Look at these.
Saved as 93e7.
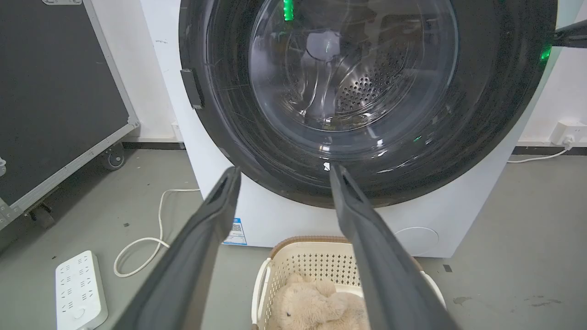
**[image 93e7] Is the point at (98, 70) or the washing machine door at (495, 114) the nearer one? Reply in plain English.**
The washing machine door at (495, 114), it seems.

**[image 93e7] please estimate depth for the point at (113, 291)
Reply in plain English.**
Close to 22.4 inches.

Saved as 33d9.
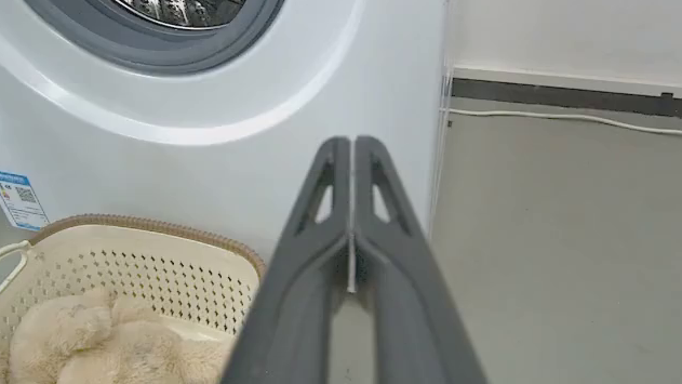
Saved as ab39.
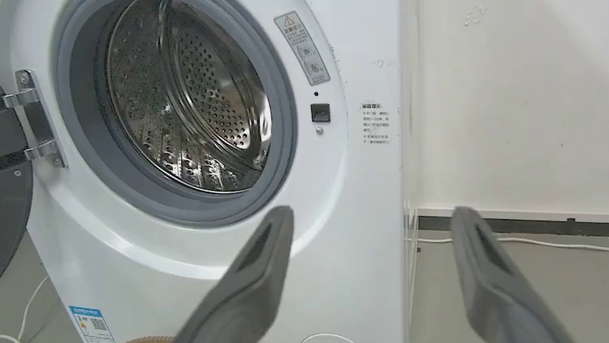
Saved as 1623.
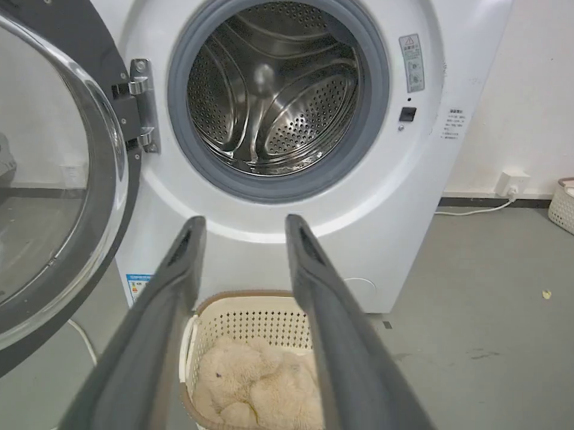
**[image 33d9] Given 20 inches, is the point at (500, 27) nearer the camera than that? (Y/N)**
N.

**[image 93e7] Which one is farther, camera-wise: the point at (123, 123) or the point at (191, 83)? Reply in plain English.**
I think the point at (123, 123).

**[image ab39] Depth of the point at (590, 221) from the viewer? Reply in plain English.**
36.2 inches or so.

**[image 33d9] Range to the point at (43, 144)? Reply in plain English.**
Around 25.8 inches.

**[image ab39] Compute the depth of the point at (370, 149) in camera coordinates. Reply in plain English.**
Roughly 17.8 inches.

